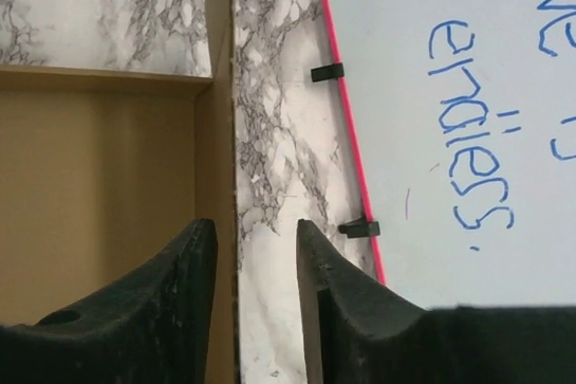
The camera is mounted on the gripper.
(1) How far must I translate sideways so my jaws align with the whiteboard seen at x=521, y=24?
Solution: Right by 20.3 cm
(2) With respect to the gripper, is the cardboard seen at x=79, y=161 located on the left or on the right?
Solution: Left
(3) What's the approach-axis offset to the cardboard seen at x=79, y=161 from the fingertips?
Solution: 16.0 cm
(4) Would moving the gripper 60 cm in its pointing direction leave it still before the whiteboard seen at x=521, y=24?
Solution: No
